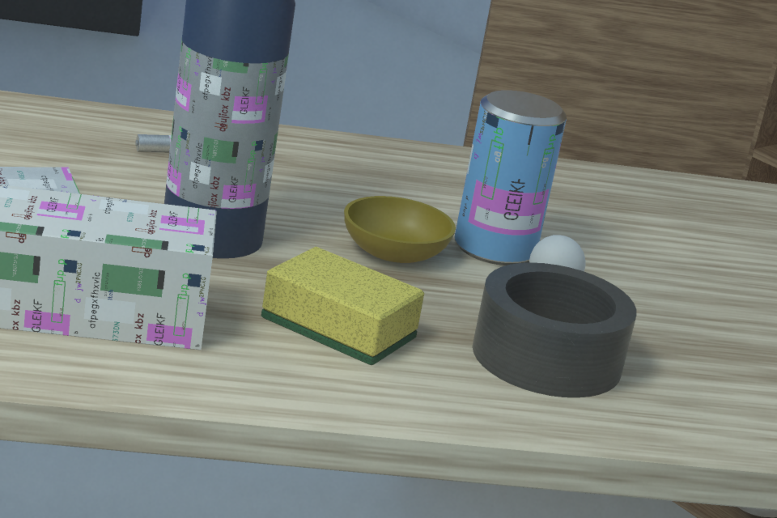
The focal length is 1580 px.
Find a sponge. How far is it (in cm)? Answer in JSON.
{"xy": [342, 304], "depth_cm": 103.3}
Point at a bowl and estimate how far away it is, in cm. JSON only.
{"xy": [398, 227], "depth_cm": 123.0}
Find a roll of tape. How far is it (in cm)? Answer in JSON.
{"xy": [549, 343], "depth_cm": 102.3}
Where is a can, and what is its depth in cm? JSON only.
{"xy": [509, 176], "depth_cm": 118.0}
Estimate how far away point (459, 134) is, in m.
3.965
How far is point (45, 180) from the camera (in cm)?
120.1
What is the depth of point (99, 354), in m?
0.994
